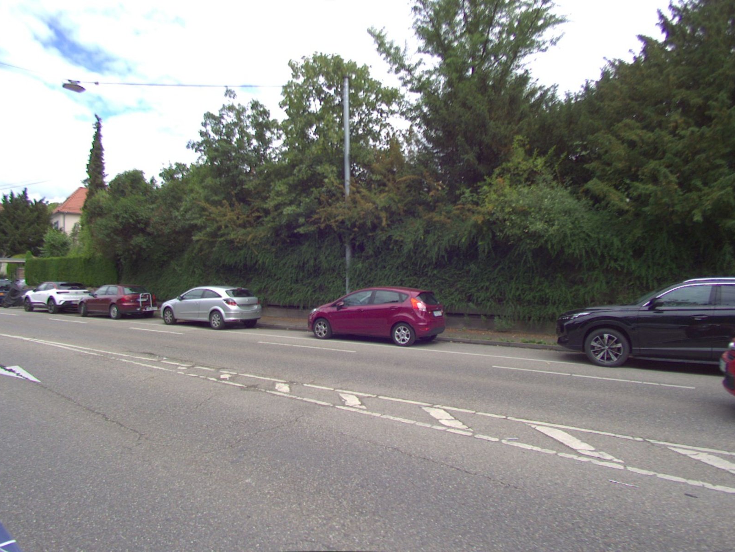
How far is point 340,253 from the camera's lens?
16270 mm

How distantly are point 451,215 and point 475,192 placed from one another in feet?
3.85

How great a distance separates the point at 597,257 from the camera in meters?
12.1

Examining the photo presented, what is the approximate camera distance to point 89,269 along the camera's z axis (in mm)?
25470

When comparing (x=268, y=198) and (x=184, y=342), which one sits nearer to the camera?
(x=184, y=342)

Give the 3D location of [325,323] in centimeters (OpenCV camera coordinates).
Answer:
(-116, 125, 1253)

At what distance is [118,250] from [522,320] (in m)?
21.0

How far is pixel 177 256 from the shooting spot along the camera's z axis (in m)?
21.6

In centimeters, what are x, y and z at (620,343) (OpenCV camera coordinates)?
(466, 122, 887)

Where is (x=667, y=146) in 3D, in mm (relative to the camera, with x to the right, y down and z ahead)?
(6836, -2880, 11029)

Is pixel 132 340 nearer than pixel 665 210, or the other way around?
pixel 665 210

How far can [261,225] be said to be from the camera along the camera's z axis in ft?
60.5

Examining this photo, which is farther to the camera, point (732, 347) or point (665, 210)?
point (665, 210)

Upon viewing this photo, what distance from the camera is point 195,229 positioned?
20355 mm

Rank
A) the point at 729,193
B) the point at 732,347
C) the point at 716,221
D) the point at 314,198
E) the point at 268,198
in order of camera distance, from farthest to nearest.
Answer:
the point at 268,198 > the point at 314,198 > the point at 716,221 > the point at 729,193 > the point at 732,347

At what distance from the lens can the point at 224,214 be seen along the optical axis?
1940 centimetres

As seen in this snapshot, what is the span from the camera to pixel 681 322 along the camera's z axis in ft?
27.7

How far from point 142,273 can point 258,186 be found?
902 cm

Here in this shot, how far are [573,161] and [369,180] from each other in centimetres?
640

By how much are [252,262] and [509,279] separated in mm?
9713

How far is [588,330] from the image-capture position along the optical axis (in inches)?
369

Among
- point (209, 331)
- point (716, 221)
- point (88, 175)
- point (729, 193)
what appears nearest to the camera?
point (729, 193)

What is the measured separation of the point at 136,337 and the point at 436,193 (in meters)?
9.48
